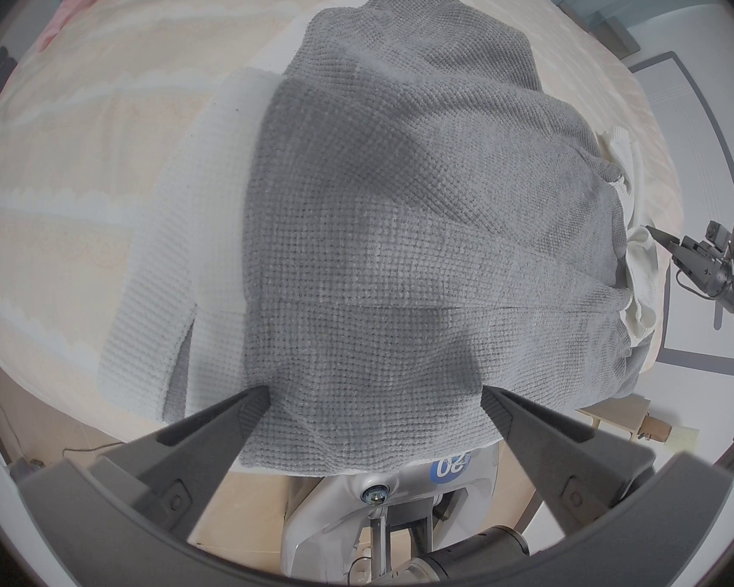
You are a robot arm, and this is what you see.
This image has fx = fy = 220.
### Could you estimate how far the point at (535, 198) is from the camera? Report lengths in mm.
135mm

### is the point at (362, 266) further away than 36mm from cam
Yes

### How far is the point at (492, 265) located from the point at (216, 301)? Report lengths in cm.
13.1cm

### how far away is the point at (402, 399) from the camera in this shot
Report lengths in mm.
97mm

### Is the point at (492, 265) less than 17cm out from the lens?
Yes

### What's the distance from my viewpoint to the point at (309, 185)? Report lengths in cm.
8.1cm

